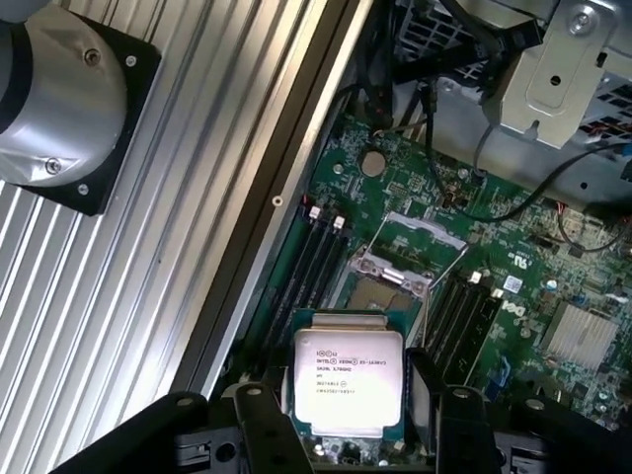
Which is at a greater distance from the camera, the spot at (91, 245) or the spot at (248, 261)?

the spot at (91, 245)

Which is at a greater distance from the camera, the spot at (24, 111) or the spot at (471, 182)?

the spot at (471, 182)

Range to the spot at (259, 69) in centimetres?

approximately 34.0 centimeters

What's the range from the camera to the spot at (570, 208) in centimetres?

approximately 30.9 centimeters

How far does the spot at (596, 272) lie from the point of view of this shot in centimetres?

approximately 31.3 centimeters

